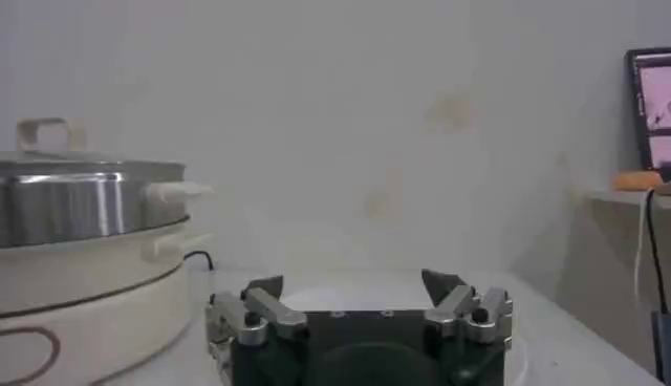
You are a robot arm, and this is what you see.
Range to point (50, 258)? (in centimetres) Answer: 30.7 centimetres
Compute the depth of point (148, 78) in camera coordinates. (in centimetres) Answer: 71.5 centimetres
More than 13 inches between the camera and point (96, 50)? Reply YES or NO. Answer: YES
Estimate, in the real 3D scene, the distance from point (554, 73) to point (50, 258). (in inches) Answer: 31.2 inches
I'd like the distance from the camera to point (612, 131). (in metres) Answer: 0.630 metres
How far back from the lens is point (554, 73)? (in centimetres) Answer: 63.0 centimetres
